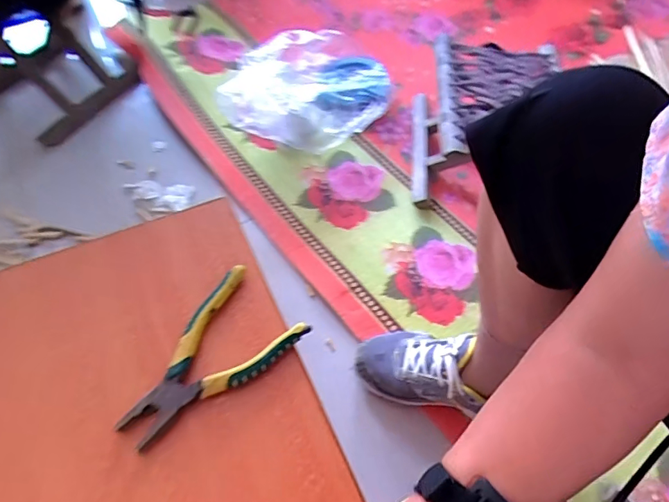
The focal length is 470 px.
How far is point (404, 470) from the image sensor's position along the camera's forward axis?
0.625 metres

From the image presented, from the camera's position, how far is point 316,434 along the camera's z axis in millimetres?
423

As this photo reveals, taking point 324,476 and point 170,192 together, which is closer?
point 324,476

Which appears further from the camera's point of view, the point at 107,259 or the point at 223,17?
the point at 223,17

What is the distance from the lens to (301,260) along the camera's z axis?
2.488 ft

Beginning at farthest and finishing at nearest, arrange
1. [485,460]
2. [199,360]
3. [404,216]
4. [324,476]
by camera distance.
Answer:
[404,216] > [199,360] > [324,476] > [485,460]

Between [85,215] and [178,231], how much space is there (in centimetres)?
41.6

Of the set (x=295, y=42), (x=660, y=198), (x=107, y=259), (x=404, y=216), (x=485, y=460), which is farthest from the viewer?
(x=295, y=42)

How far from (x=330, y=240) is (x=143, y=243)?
13.42 inches

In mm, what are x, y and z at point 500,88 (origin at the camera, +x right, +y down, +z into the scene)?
(278, -271, 784)

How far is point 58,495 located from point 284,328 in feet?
0.768

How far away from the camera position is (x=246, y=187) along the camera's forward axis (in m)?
0.813

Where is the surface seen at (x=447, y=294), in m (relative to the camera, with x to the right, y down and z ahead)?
(0.181, 0.069, 0.749)

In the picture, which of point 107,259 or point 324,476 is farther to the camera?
point 107,259

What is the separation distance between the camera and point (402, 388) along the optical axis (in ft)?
2.064

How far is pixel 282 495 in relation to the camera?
397 millimetres

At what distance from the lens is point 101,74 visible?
0.904m

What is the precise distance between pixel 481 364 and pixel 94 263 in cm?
45.1

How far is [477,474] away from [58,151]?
84.0cm

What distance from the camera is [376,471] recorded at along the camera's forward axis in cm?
62.5

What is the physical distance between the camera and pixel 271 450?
0.415 meters

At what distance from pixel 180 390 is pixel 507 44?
1.082 meters

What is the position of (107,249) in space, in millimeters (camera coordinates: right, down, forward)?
(-244, -2, 504)
